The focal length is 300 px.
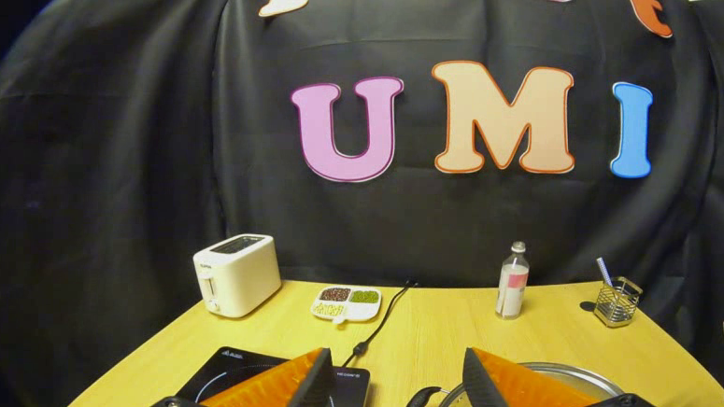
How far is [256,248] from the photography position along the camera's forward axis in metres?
0.66

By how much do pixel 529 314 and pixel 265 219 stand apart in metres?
0.74

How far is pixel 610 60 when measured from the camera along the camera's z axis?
48.3 centimetres

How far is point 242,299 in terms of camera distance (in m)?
0.59

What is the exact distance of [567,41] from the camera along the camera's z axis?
513 mm

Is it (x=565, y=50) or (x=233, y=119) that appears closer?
(x=565, y=50)

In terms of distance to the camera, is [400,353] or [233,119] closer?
[400,353]

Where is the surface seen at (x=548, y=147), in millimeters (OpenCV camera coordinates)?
(422, -157, 579)

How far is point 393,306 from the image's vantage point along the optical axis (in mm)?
634

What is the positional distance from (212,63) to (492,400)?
110.0cm

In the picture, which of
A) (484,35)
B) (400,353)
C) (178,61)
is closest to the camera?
(400,353)

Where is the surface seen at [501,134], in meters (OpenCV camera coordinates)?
(0.308, -0.182, 0.606)

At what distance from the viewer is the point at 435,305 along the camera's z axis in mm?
624

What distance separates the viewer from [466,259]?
2.320ft

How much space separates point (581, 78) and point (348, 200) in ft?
2.29

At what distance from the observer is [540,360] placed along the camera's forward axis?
376 mm

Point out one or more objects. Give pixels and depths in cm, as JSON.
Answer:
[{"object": "toaster", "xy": [237, 274], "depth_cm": 58.5}]

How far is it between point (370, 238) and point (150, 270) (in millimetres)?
610
